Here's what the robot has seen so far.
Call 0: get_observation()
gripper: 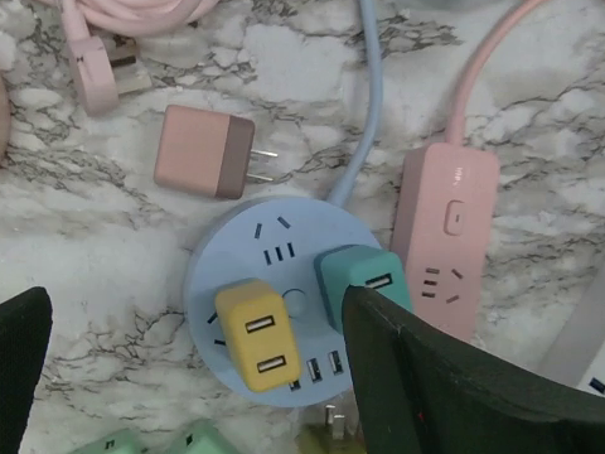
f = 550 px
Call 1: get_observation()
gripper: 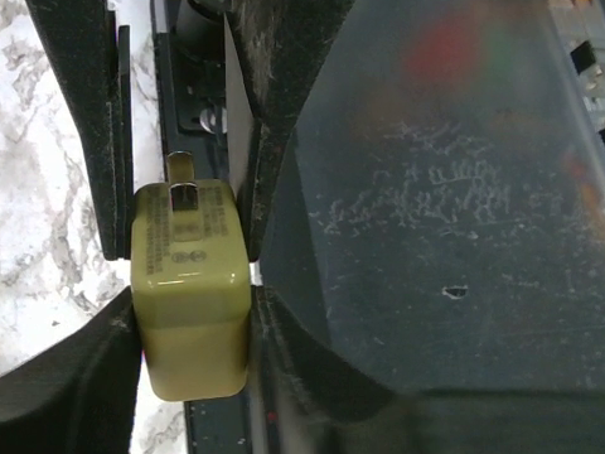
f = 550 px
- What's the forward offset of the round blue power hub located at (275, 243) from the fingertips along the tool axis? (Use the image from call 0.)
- 8.9cm
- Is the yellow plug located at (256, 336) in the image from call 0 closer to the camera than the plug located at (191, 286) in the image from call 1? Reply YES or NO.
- NO
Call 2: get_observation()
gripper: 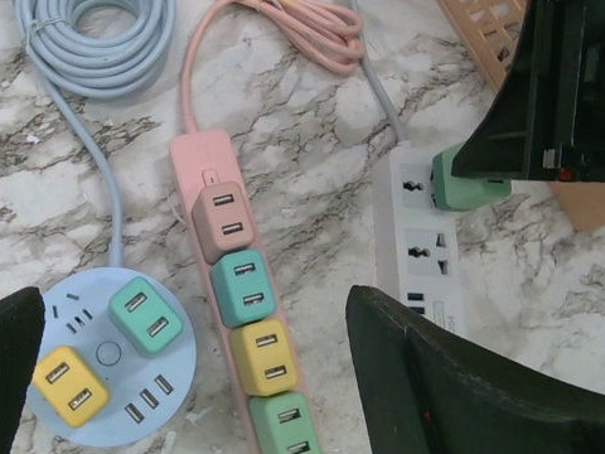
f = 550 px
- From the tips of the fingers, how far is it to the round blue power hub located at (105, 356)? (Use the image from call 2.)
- 20.2cm
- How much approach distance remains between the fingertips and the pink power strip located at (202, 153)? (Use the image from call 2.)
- 20.2cm
